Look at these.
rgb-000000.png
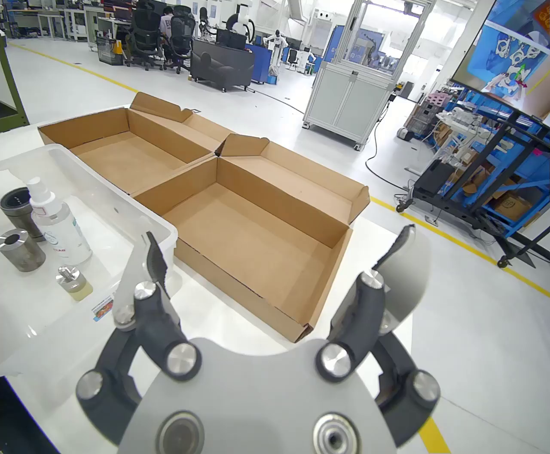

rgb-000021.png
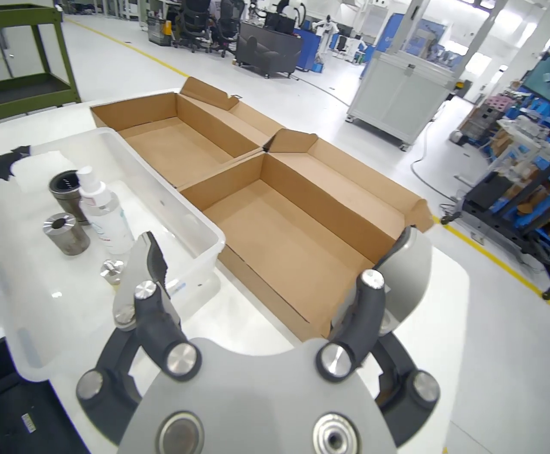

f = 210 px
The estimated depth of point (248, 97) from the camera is 236 cm.
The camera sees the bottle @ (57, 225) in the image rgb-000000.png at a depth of 24 cm.
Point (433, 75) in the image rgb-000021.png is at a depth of 176 cm.
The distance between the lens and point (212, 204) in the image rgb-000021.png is 39 cm.
